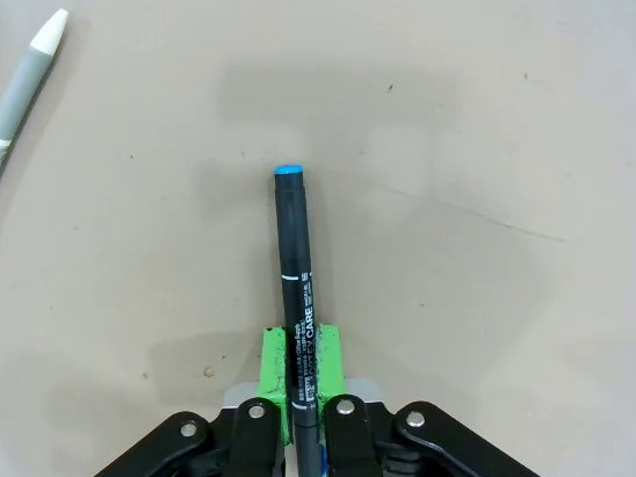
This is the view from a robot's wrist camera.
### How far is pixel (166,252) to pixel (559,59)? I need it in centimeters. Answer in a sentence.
The straight-line distance between pixel (166,252) and pixel (559,59) is 16.3cm.

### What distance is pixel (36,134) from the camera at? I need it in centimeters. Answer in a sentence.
Relative to the camera, pixel (36,134) sits at a depth of 12.7cm.

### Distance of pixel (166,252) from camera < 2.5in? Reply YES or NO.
NO

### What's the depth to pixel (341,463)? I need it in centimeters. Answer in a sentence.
The distance between the lens and pixel (341,463) is 8.3cm.

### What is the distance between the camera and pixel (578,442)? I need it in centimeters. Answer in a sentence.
Pixel (578,442) has a depth from the camera of 17.9cm.

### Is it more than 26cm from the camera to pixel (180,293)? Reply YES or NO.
NO

